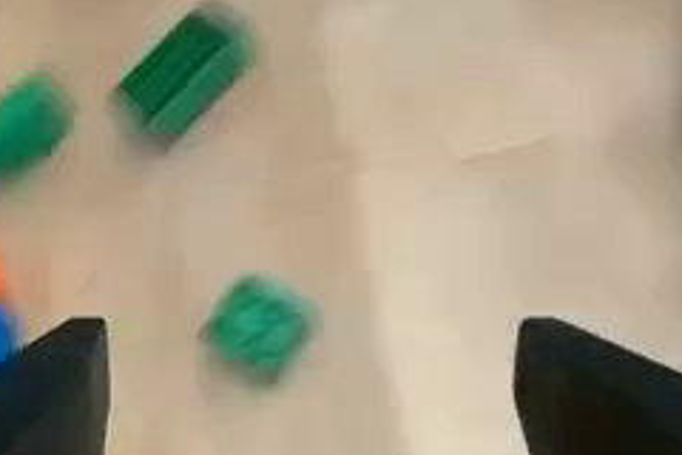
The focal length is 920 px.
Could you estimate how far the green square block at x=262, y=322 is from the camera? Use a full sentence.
The depth at the green square block at x=262, y=322 is 0.35 meters.
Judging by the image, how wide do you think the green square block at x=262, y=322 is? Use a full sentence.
The physical width of the green square block at x=262, y=322 comes out to 0.03 meters.
